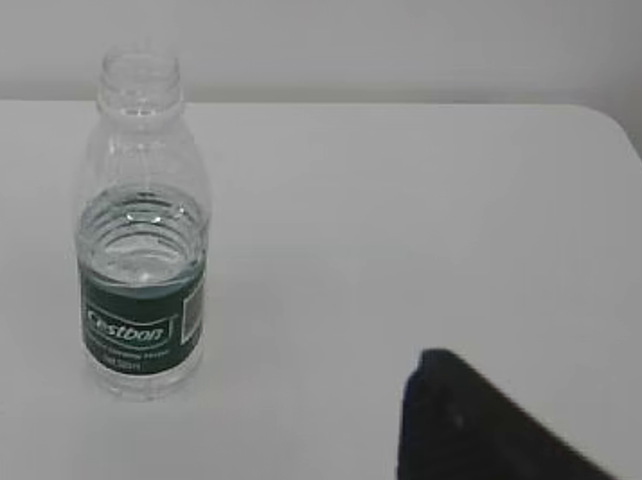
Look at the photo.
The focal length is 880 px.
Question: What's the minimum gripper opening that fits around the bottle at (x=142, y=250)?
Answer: 5.6 cm

